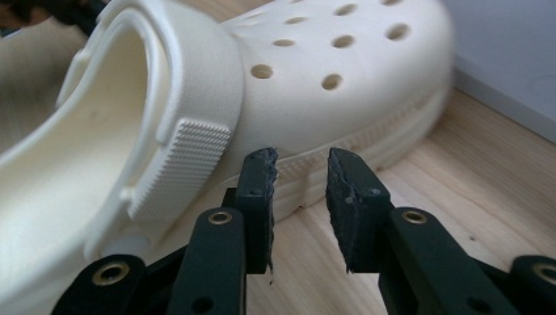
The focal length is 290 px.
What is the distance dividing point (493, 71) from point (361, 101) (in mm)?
102

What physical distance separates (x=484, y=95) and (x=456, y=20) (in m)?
0.059

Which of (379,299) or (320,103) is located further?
(379,299)

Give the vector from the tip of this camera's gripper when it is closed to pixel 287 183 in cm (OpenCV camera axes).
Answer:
(-0.4, 0.5, 1.4)

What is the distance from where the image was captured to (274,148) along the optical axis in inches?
4.18

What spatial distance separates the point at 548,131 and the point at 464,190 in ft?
0.172

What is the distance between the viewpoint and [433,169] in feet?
0.487

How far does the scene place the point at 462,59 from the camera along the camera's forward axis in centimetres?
16.7

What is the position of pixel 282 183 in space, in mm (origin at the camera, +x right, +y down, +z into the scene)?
(2, 11, 124)

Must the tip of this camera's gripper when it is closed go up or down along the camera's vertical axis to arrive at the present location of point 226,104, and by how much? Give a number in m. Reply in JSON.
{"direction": "up", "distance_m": 0.025}

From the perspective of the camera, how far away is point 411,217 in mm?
72

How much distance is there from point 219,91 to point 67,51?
245 mm

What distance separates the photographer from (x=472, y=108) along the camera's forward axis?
0.528 feet

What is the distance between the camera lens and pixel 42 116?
0.227 meters

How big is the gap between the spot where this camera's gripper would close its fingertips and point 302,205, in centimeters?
3.9

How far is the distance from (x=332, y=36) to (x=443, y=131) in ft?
0.276

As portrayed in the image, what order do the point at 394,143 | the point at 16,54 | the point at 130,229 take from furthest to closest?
1. the point at 16,54
2. the point at 394,143
3. the point at 130,229

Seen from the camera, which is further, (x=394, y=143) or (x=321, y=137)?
(x=394, y=143)

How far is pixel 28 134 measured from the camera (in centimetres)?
22.0

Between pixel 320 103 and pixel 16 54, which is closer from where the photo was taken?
pixel 320 103

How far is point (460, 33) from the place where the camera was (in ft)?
0.580

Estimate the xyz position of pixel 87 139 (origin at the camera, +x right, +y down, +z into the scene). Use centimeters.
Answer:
(-10.9, -1.0, 16.2)

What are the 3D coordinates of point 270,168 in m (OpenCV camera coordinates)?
(-0.002, 0.004, 0.091)

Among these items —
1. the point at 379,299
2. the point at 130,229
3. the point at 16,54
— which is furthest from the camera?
the point at 16,54

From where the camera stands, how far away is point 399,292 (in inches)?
2.59

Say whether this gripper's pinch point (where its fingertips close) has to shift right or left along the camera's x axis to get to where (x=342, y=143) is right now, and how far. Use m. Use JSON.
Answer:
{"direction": "right", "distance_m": 0.020}
